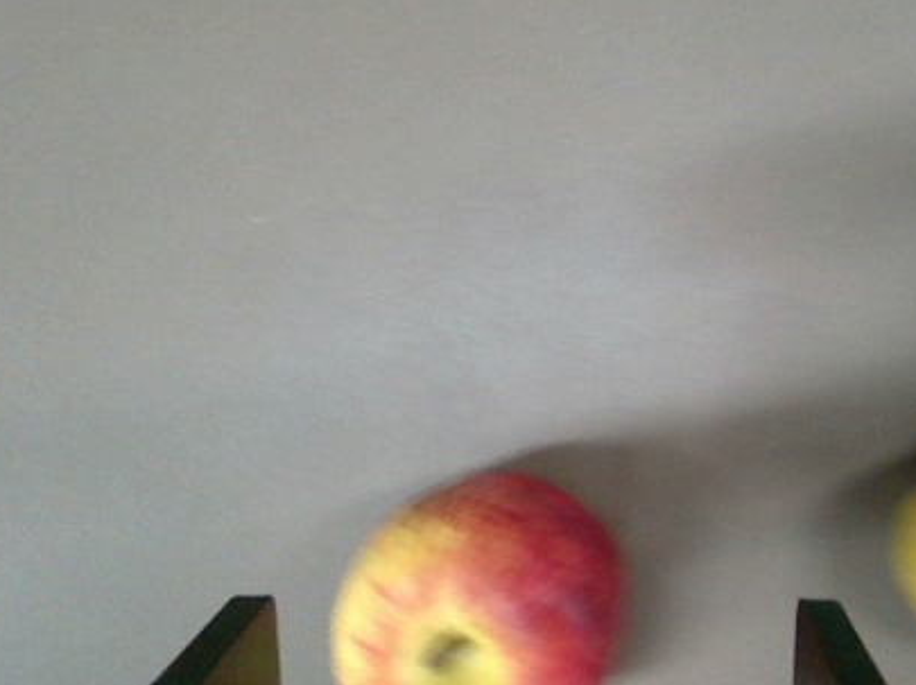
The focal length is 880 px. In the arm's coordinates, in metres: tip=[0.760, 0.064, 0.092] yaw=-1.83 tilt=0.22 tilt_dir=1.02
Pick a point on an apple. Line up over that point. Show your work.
Apple: pixel (480, 609)
Spot straight below the gripper: (585, 573)
Error right in the picture ~ -0.020 m
Error up in the picture ~ -0.005 m
Picture right, in the arm's axes = (cos(yaw), sin(yaw)) = (cos(-1.83), sin(-1.83)) = (-0.256, -0.967)
Picture up, in the arm's axes = (-sin(yaw), cos(yaw)) = (0.967, -0.256)
Move = error right * picture right + error up * picture up = -0.020 * (-0.256, -0.967) + (-0.005) * (0.967, -0.256) = (0.000, 0.021) m
Goal = tip + move = (0.760, 0.064) + (0.000, 0.021) = (0.760, 0.085) m
Length of the move = sqrt(0.000**2 + 0.021**2) = 0.021 m
Lined up before the move (within 0.02 m)? 0.021 >= 0.02, so no
